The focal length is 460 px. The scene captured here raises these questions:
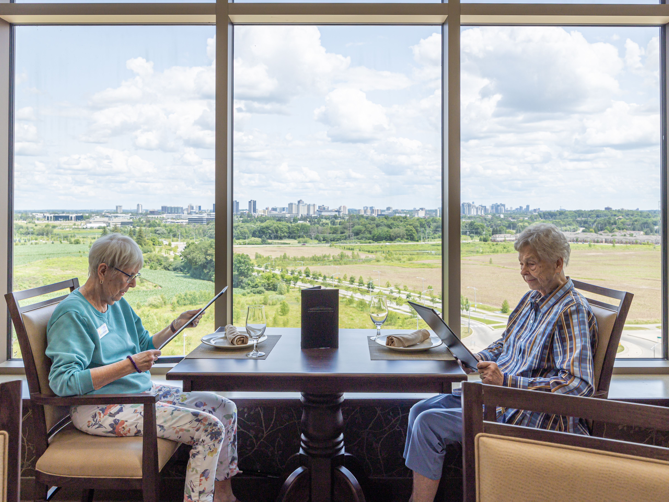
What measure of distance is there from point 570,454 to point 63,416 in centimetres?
183

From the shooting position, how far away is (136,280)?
2418 mm

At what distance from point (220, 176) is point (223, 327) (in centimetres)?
87

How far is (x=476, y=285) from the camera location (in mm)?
2801

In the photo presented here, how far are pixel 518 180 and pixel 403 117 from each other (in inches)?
31.5

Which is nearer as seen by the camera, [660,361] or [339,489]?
[339,489]

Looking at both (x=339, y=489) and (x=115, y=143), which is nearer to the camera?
(x=339, y=489)

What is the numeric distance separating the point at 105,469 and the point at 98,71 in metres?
2.31

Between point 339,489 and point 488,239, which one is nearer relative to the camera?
point 339,489

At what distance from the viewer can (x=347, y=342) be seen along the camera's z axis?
82.4 inches

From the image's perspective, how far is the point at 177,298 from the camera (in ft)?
9.23

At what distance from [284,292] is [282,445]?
88 cm

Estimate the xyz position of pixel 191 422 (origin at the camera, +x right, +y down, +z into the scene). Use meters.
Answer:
(-0.55, 0.67, 1.78)

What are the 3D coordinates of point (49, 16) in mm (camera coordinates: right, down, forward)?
(-1671, -1376, 2675)

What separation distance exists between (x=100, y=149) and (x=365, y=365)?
85.9 inches

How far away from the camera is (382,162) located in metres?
2.80

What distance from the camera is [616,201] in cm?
282

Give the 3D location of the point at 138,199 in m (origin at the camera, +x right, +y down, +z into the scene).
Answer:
(-1.20, -0.32, 2.81)

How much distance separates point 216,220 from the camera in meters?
2.70

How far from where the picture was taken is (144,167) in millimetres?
2805

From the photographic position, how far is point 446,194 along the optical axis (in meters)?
2.72
